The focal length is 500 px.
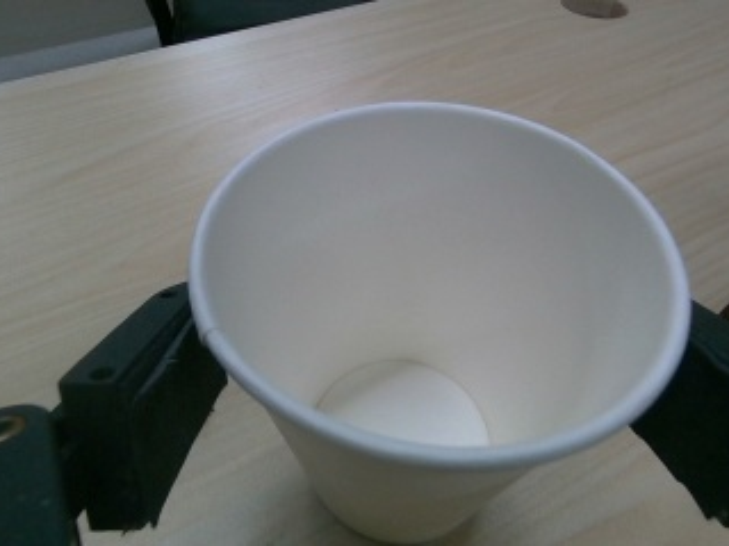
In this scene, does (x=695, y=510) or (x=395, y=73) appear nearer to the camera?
(x=695, y=510)

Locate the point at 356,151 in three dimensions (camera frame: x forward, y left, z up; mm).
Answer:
(98, 2, 24)

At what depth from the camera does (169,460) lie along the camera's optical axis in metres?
0.073

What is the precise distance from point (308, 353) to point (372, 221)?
4.0 centimetres

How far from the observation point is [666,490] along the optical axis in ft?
0.462

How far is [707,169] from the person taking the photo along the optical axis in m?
0.241

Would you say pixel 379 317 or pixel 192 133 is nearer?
pixel 379 317

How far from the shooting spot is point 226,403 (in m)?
0.155

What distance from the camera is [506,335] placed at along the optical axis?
4.63 inches

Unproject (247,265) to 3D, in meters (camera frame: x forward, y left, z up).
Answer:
(0.089, 0.021, 0.001)

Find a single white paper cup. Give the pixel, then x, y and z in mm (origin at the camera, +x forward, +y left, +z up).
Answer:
(438, 317), at (137, -20, -12)

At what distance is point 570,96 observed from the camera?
0.284 m

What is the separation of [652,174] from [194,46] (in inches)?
10.87

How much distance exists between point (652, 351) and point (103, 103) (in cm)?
28.9

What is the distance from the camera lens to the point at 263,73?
29.2 centimetres

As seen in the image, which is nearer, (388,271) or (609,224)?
(609,224)

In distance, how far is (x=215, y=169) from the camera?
0.761 ft

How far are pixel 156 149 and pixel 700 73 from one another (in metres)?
0.325
